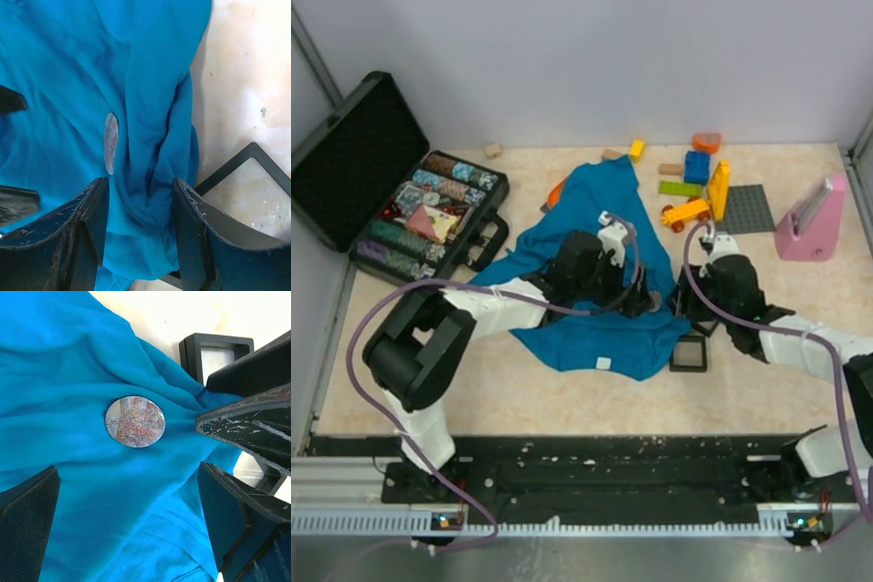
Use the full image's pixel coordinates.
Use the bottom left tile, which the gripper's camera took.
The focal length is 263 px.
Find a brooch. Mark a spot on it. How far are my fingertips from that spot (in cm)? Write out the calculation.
Where the fingertips would meet: at (131, 470), depth ≈ 14.9 cm
Brooch: at (135, 420), depth ≈ 18.8 cm
Forward = object depth - fingertip depth = 18.8 - 14.9 = 3.9 cm
Right of the fingertips ≈ 0.3 cm
Down from the fingertips ≈ -3.0 cm
Total distance = √(forward² + right² + down²) = √(3.9² + 0.3² + (-3.0)²) = 4.9 cm
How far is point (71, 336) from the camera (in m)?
0.17
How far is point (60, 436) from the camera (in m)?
0.18
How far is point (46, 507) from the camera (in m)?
0.12
